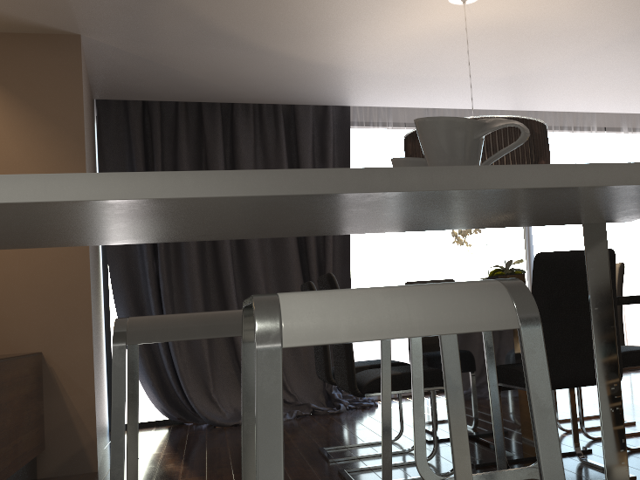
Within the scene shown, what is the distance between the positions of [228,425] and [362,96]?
2.75m

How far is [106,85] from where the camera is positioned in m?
5.67

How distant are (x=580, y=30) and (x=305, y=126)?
2535mm

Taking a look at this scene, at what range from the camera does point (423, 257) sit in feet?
22.9

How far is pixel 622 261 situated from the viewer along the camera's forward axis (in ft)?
24.4

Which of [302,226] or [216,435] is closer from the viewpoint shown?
[302,226]

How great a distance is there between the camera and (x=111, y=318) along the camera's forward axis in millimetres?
6369

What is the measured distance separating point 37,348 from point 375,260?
317 cm

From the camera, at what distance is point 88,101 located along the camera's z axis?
530 centimetres

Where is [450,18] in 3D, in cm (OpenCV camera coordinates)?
(79, -134, 459)

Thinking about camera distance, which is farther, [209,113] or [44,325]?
[209,113]

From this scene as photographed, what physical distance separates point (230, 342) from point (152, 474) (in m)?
2.05

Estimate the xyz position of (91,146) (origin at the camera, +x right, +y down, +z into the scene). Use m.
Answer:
(-1.51, -0.62, 5.39)

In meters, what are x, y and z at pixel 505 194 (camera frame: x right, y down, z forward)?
(0.32, -0.08, 1.32)

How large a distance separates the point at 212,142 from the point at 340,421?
2439mm

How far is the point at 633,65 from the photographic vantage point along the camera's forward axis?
5588 mm

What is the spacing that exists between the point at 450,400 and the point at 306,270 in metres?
5.42

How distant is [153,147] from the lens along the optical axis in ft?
20.6

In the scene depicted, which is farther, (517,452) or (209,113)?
(209,113)

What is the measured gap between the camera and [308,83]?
19.0 ft

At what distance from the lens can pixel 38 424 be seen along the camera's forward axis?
170 inches

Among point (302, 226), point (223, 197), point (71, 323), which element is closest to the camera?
point (223, 197)

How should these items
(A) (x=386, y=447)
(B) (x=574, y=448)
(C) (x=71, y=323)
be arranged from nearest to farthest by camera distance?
(A) (x=386, y=447) < (B) (x=574, y=448) < (C) (x=71, y=323)
